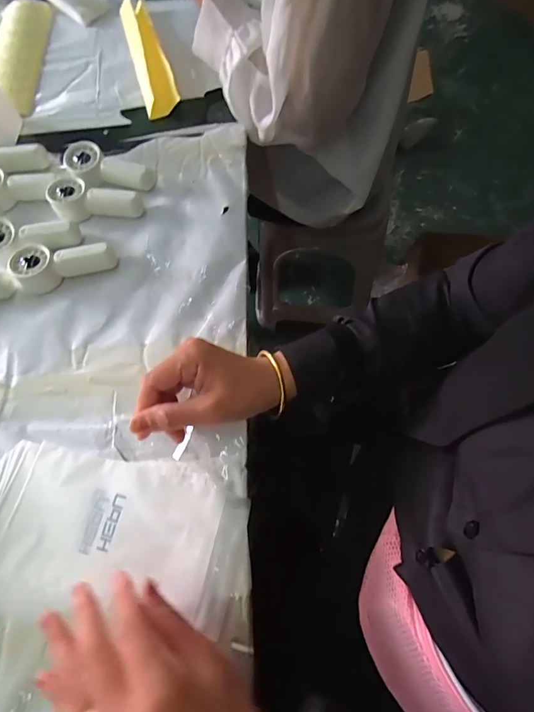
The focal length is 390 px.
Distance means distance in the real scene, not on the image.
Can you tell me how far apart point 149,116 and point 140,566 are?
56.3 cm

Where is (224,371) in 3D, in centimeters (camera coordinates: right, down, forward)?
(-3.6, 1.2, 32.5)

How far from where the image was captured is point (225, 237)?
449mm

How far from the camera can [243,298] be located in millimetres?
429

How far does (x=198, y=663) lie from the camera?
26.0cm

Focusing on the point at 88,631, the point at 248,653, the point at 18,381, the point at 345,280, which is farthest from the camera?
the point at 345,280

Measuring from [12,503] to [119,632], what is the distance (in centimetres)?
17.9

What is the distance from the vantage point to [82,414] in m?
0.391

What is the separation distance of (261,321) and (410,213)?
2.118ft

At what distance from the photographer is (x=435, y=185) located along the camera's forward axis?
135.1 cm

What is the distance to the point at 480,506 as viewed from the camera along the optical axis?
23.7 cm

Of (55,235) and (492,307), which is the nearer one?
(492,307)

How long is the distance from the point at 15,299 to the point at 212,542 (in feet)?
1.125

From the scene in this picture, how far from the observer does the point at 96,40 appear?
0.601m

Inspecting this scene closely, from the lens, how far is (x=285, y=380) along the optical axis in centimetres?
35.5

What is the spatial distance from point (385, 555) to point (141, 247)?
0.420 m

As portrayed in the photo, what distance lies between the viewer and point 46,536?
1.153 feet

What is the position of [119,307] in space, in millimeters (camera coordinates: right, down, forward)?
(-168, -57, 437)

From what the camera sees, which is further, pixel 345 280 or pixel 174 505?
pixel 345 280

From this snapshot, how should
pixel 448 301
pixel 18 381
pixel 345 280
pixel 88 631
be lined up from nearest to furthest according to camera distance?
pixel 88 631 < pixel 448 301 < pixel 18 381 < pixel 345 280

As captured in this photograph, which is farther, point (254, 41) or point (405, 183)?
point (405, 183)

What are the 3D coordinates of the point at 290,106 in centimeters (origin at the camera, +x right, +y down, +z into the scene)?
(2.9, -30.7, 46.4)

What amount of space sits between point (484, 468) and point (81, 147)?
1.799 feet
